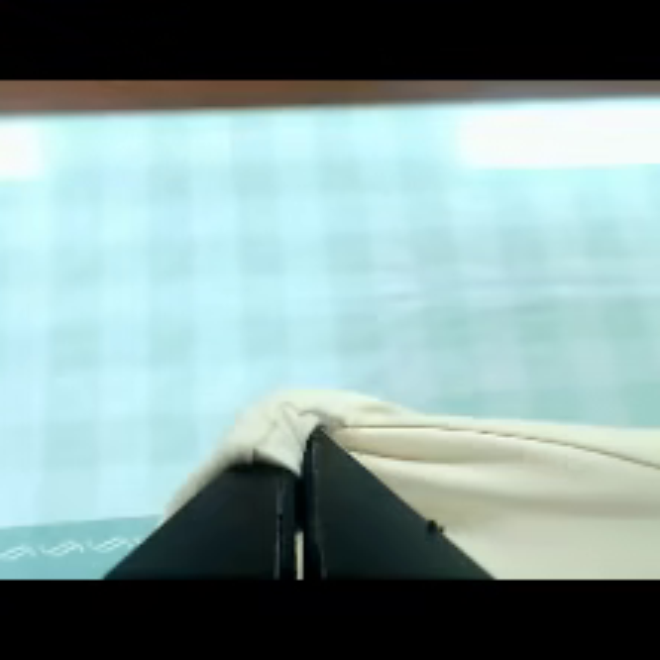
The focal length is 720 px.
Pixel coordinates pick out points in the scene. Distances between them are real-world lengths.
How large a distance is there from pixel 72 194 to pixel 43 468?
0.783 feet

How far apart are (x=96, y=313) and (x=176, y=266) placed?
0.08 meters

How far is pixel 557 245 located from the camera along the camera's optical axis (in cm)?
64.7

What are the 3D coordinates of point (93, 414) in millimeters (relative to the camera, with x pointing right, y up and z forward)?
(-186, -67, 556)

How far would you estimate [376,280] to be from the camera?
2.028ft

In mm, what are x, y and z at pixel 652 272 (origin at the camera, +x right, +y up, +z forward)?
(286, 52, 645)

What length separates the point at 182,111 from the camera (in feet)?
2.15

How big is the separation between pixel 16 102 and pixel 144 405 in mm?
311

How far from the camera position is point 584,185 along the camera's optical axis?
2.178 feet

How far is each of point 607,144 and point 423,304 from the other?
243 millimetres

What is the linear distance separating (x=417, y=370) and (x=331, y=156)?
21.4cm

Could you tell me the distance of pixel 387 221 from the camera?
2.108 feet

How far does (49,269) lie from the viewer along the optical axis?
1.952 ft

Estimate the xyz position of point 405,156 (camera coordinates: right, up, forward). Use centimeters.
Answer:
(6.9, 16.0, 66.1)

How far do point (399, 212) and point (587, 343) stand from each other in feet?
0.65

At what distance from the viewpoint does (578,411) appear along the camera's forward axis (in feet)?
1.93

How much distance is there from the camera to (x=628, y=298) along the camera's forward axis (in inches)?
24.92

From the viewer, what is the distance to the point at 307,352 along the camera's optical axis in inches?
23.16
